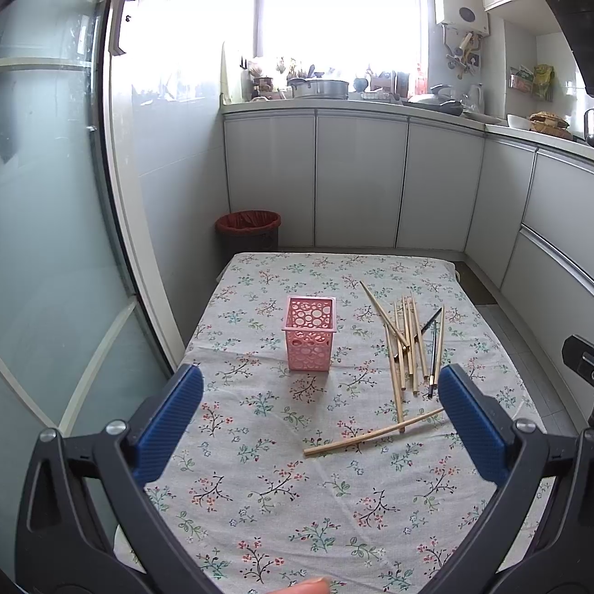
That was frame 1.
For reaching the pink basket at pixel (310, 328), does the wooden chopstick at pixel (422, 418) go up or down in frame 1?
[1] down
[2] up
2
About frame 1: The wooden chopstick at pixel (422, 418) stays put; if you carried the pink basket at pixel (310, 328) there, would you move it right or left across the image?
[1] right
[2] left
1
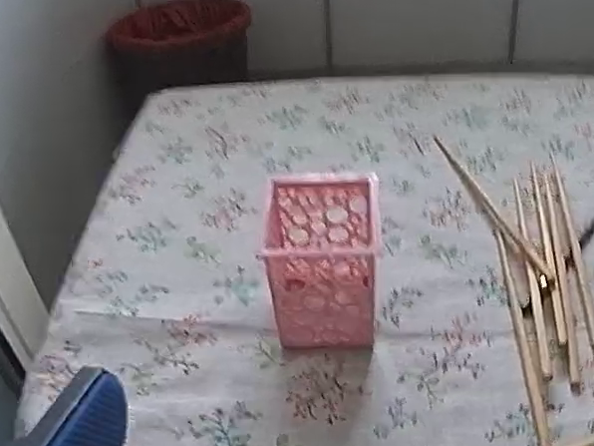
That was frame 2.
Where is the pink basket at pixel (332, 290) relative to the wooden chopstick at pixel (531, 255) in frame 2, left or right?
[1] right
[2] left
2
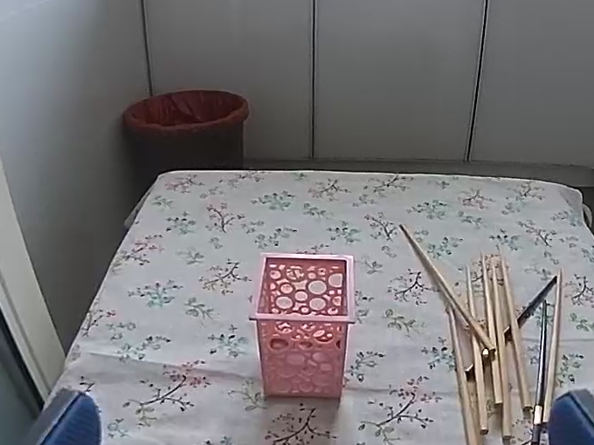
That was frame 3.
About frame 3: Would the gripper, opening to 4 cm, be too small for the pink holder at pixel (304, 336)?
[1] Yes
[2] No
1
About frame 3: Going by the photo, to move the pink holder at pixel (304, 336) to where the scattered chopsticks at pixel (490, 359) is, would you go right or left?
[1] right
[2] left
1
